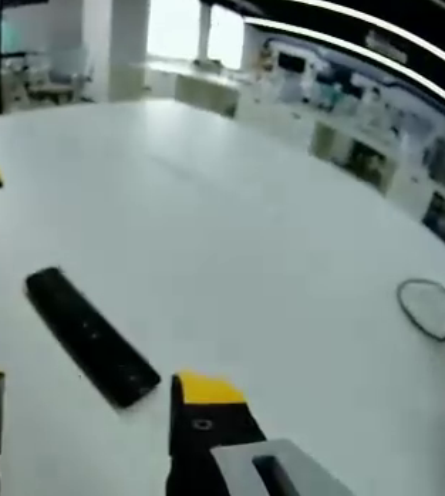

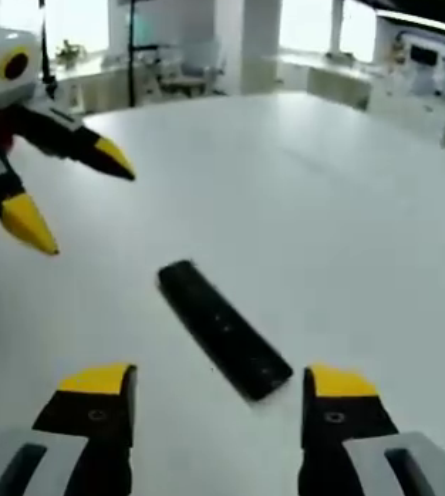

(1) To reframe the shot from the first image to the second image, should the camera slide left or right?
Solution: left
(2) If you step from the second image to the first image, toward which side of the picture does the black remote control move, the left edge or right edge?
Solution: left edge
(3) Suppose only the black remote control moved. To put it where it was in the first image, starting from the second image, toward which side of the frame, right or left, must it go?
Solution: left
